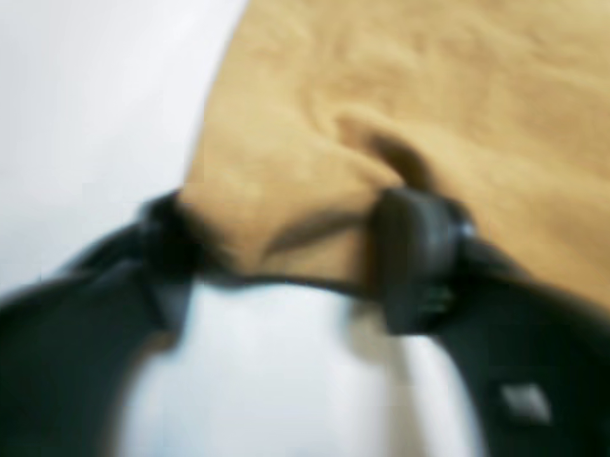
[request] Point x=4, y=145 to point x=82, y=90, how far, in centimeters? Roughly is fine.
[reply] 4 centimeters.
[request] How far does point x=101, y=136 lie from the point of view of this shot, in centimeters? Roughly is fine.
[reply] 14 centimeters.
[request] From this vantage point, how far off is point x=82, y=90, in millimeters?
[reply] 136 millimeters.
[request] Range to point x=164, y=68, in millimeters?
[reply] 145 millimeters.
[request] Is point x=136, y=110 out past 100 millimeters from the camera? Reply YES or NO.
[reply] YES.
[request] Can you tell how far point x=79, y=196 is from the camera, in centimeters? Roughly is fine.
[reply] 13 centimeters.
